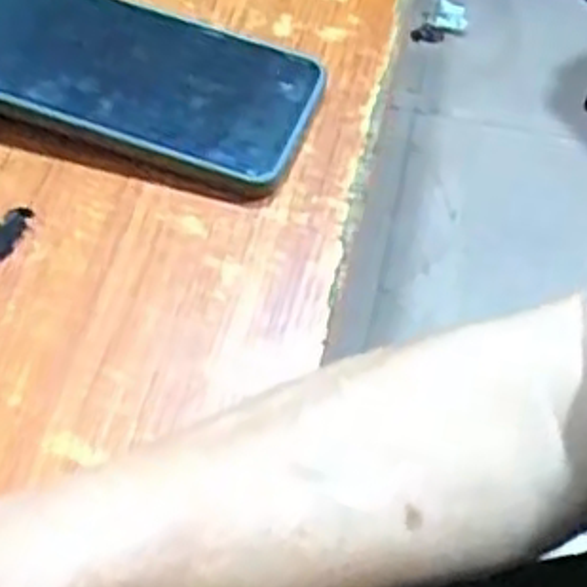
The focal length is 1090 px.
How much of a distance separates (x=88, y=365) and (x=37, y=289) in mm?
39

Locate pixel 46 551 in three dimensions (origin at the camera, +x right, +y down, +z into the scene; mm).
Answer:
(-67, 70, 295)

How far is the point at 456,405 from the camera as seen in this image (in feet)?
1.08

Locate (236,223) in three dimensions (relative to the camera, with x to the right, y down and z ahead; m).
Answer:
(-0.022, -0.028, 0.424)

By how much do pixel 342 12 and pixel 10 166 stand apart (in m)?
0.17

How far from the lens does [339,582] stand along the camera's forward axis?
31.3 cm

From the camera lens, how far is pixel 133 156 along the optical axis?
43.8cm

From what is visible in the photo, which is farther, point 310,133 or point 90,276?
point 310,133

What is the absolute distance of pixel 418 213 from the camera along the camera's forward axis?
1192 millimetres

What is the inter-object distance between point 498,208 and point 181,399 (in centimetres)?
89.3

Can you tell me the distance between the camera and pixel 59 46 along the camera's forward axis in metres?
0.45

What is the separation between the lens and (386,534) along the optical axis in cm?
31.9

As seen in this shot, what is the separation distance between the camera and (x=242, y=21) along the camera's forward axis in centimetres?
50.3

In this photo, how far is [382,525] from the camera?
319mm

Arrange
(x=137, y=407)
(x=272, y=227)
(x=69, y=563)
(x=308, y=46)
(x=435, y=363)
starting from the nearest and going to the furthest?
(x=69, y=563)
(x=435, y=363)
(x=137, y=407)
(x=272, y=227)
(x=308, y=46)

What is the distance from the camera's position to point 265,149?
17.18 inches

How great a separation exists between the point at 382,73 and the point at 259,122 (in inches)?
2.62

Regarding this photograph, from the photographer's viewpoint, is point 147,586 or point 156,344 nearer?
point 147,586

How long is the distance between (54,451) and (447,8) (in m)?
1.25

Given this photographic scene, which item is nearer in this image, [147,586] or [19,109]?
[147,586]

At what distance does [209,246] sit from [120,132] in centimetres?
6.2

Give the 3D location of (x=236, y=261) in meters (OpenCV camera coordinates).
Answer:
(-0.022, -0.012, 0.413)

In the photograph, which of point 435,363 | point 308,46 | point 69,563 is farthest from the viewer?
point 308,46
